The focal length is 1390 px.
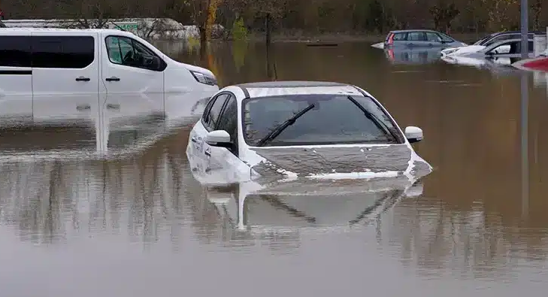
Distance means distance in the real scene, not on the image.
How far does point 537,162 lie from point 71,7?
45.1m

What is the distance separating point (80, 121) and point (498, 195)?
12.2m

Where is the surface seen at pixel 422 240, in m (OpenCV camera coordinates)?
(1.26, 0.78, 11.83)

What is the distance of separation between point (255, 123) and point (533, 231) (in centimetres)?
391

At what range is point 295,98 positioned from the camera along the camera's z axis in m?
15.1

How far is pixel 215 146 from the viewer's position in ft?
50.5

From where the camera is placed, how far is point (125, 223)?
12.9 m

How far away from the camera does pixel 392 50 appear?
229 ft

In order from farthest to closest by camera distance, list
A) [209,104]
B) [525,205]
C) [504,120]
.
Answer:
[504,120]
[209,104]
[525,205]

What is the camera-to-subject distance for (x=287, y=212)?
13.2 meters

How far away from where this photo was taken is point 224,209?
44.6 ft

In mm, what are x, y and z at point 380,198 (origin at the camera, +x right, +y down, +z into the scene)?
(1083, 503, 14070)

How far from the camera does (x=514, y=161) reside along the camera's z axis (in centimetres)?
1775

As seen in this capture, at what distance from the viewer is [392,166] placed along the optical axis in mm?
14565

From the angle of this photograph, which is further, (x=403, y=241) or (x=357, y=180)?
(x=357, y=180)

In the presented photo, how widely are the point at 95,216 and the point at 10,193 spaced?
88.1 inches

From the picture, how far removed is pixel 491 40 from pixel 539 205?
4424cm

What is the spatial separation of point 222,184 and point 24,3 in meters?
60.6

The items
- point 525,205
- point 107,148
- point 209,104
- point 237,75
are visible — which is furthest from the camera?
point 237,75

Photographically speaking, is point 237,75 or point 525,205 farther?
point 237,75

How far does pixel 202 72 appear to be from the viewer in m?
32.3

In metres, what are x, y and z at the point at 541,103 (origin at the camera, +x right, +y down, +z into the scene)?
(5.55, -0.94, 28.72)

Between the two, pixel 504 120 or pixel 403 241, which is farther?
pixel 504 120
